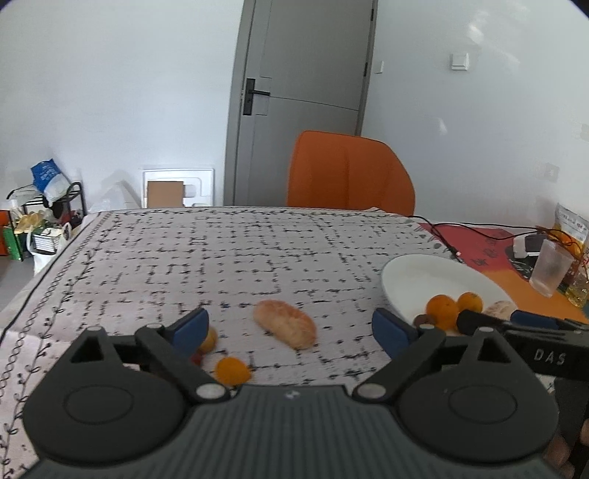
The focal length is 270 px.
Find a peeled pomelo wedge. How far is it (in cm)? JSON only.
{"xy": [285, 328], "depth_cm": 25.2}
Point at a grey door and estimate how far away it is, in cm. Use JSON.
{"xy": [305, 88], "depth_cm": 152.0}
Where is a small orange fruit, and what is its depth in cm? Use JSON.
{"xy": [232, 370], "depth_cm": 19.4}
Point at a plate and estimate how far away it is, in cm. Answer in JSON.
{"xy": [423, 280], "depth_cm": 34.8}
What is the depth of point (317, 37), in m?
1.365
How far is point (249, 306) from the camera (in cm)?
28.6
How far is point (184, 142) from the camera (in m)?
1.506
